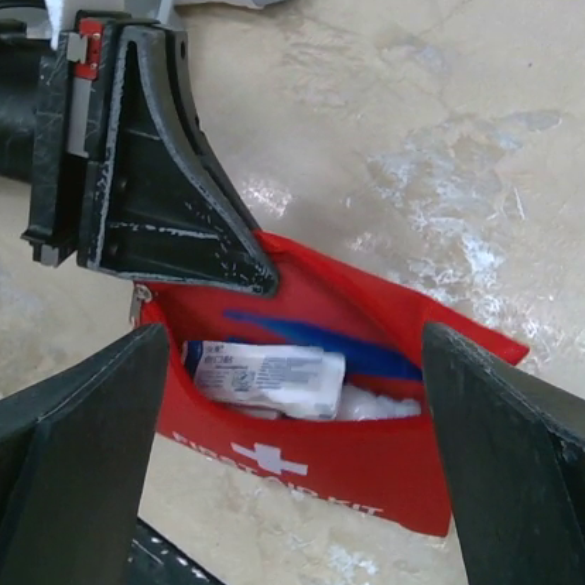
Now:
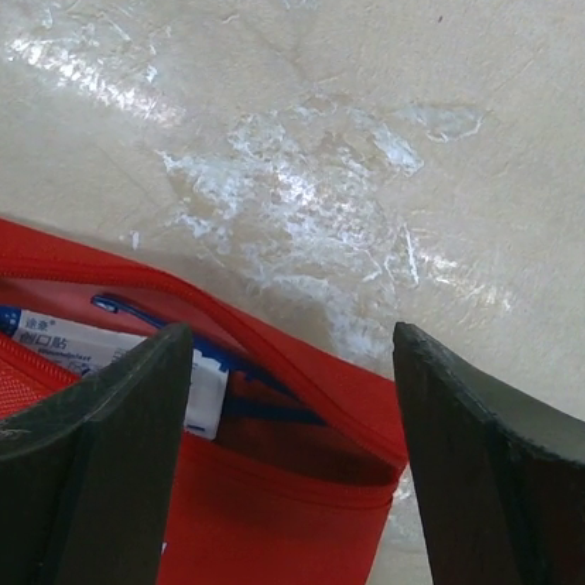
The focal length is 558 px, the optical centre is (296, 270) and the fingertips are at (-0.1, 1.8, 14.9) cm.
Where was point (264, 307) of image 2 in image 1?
[423, 237]
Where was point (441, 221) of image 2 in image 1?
[538, 180]
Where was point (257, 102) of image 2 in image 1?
[419, 122]
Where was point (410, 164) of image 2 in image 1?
[515, 148]
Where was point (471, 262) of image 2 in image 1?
[561, 204]
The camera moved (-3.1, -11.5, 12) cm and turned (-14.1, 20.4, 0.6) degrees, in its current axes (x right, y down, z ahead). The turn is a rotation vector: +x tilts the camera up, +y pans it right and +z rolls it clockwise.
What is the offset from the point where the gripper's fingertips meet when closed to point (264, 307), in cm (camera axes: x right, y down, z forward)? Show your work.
Same point in image 1: (423, 237)
Lens distortion: small
With the camera's turn undone = (423, 237) rotated by (14.1, -20.4, -0.6) degrees = (221, 94)
Parallax in y = 94 - 307 = -213 px
Pixels from centre = 94 - 270 = -176 px
Depth = (focal length × move down - pixels from centre × move ahead) / parallax = (558 × (-11.5) - (-176) × 12) / (-213) = (-6417 - (-2112)) / (-213) = -4305 / (-213) = 20.2 cm
Right of the camera = (x - centre x) × depth / focal length = (264 - 296) × 20.2 / 558 = -1.2 cm
Down from the camera = (y - centre y) × depth / focal length = (307 - 270) × 20.2 / 558 = 1.3 cm
From the fingertips = (right, down, depth) - fingertips = (-1.2, 1.3, 20.2) - (-0.1, 1.8, 14.9) = (-1.1, -0.5, 5.3) cm
Between the fingers? no
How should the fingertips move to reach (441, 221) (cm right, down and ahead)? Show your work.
Same point in image 1: (538, 180)
Lens distortion: small
With the camera's turn undone = (538, 180) rotated by (14.1, -20.4, -0.6) degrees = (332, 42)
Parallax in y = 42 - 221 = -179 px
Pixels from centre = 42 - 270 = -228 px
Depth = (focal length × move down - pixels from centre × move ahead) / parallax = (558 × (-11.5) - (-228) × 12) / (-179) = (-6417 - (-2736)) / (-179) = -3681 / (-179) = 20.6 cm
Right of the camera = (x - centre x) × depth / focal length = (441 - 296) × 20.6 / 558 = 5.4 cm
Down from the camera = (y - centre y) × depth / focal length = (221 - 270) × 20.6 / 558 = -1.8 cm
From the fingertips = (right, down, depth) - fingertips = (5.4, -1.8, 20.6) - (-0.1, 1.8, 14.9) = (5.5, -3.6, 5.7) cm
Between the fingers? no
